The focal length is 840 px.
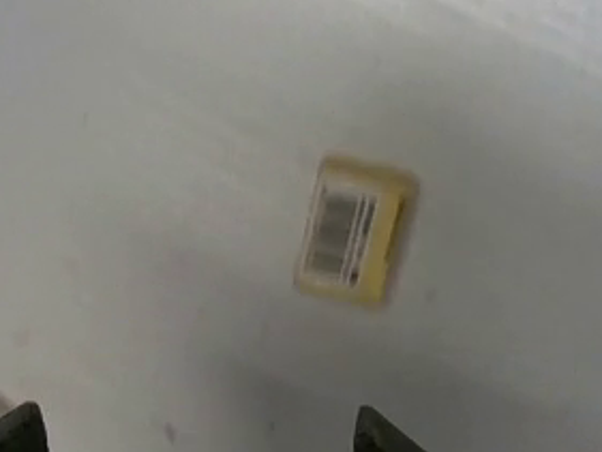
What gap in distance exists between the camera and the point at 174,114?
0.715 ft

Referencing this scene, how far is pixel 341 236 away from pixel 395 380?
0.044 m

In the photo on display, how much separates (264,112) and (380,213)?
3.9 cm

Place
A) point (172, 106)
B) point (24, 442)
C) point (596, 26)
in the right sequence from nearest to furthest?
point (24, 442) < point (596, 26) < point (172, 106)

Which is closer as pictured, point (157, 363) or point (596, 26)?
point (596, 26)

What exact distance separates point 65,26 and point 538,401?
0.507 feet

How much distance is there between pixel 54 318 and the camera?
236 millimetres

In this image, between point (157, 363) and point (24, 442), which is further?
point (157, 363)

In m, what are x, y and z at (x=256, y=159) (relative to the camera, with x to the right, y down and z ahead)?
(-0.012, -0.016, 0.216)

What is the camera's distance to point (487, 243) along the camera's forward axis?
210 mm

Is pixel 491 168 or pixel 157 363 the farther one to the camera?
pixel 157 363

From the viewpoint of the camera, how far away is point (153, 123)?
0.720 feet

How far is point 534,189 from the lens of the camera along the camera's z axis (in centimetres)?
20.5

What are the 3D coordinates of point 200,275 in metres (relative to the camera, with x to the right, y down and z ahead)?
(-0.027, 0.013, 0.225)

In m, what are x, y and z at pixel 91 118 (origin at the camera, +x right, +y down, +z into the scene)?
(-0.055, -0.028, 0.222)

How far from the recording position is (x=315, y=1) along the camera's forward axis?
0.676ft

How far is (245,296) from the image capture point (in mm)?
224

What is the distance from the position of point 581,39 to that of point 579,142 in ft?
0.074

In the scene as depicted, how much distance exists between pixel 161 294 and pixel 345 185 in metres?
0.062

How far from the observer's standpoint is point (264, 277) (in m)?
0.222

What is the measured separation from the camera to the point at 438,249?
212mm

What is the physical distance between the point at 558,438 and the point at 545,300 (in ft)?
0.121

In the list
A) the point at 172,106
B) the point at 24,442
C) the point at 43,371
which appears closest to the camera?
the point at 24,442
